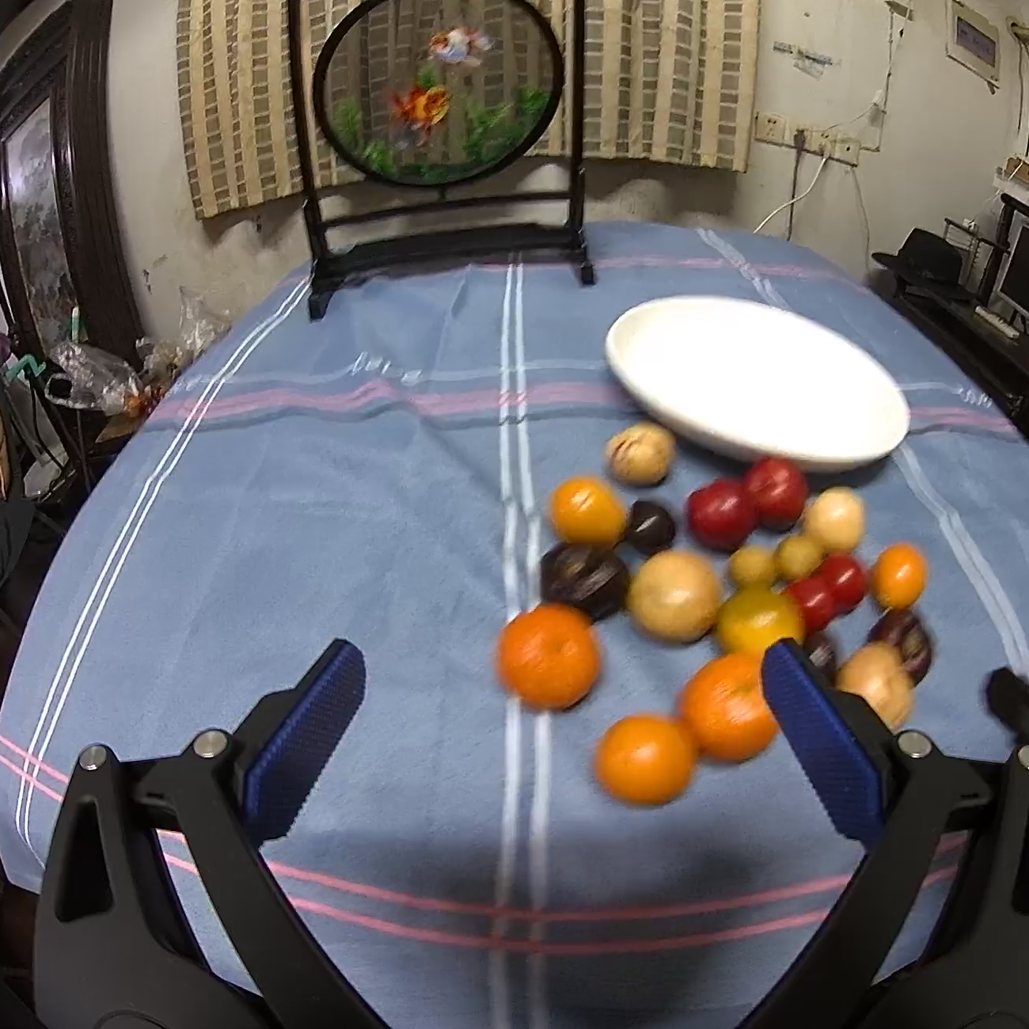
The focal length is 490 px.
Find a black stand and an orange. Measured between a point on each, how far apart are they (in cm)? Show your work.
Black stand: at (331, 269), depth ≈ 52.5 cm
Orange: at (546, 655), depth ≈ 19.0 cm
Offset in the image plane ≈ 46.4 cm
Depth offset = 52.5 - 19.0 = 33.5 cm
Total distance = √(offset in the image plane² + depth offset²) = √(46.4² + 33.5²) = 57.2 cm
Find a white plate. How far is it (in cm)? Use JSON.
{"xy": [749, 380], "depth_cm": 38.6}
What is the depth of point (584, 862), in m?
0.150
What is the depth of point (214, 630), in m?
0.217
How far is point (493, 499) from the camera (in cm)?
28.3
